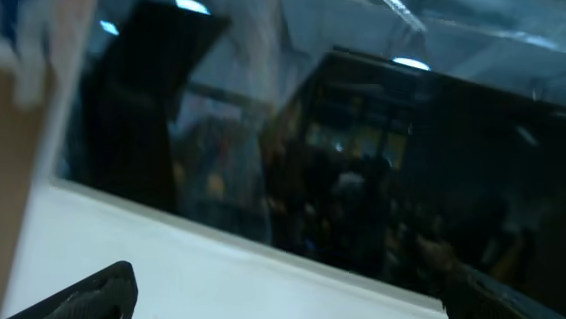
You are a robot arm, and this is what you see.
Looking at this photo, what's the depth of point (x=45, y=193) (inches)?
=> That's 25.8 in.
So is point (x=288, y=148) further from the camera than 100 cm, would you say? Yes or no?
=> No
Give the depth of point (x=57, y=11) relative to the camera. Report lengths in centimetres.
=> Close to 60.8 cm.
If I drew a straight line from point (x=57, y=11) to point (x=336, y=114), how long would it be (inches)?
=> 22.1 in or so.
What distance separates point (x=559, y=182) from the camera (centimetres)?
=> It's 57.7 cm away.
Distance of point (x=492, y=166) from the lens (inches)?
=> I'd estimate 23.3 in.
